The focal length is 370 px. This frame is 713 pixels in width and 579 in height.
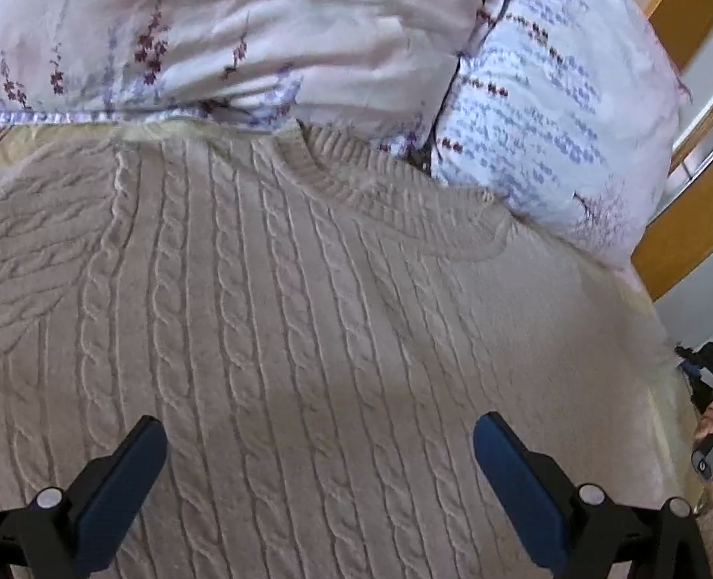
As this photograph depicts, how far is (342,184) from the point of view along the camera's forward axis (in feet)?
0.807

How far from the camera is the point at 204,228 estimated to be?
17.2 cm

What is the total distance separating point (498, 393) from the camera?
7.86 inches

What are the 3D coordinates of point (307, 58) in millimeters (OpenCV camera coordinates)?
(-28, -152, 208)

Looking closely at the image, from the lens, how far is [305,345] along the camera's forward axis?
16.1cm

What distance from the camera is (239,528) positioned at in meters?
0.104

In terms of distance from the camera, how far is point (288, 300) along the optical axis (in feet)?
0.562

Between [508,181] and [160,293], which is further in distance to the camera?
[508,181]

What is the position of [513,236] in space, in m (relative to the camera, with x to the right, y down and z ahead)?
(0.145, -0.050, 0.317)

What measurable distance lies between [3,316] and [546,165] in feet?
1.327

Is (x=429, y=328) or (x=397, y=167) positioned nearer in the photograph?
(x=429, y=328)

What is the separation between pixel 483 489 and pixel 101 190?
0.246 metres

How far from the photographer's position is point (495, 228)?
1.016ft

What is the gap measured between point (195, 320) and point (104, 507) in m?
0.092

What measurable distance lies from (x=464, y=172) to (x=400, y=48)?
0.392 feet

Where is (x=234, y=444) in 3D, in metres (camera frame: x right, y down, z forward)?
(-0.044, 0.056, 0.122)

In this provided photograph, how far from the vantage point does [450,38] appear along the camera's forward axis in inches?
10.16

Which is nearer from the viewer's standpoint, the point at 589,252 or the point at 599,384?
the point at 599,384

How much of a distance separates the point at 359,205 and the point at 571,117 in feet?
0.782

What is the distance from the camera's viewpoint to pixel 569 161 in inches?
12.07

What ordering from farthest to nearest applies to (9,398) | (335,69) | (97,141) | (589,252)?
1. (589,252)
2. (335,69)
3. (97,141)
4. (9,398)

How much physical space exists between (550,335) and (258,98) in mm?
276

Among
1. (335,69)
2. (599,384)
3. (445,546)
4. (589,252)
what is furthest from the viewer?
(589,252)
